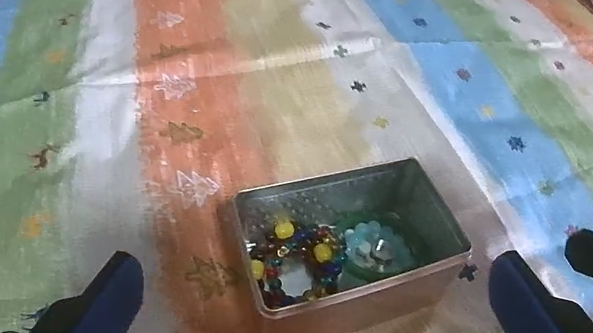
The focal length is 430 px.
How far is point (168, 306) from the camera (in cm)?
26.7
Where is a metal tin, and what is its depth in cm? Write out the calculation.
Pixel: (383, 189)
Edge pixels: (334, 173), (375, 323)
Size in the image = sqrt((375 - 334)^2 + (323 - 173)^2) = 156 px
Real size: about 10.9 cm
Depth = focal length * real size / size in the image = 430 * 10.9 / 156 = 30.0 cm
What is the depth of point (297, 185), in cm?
29.4
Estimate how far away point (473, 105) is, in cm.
46.9
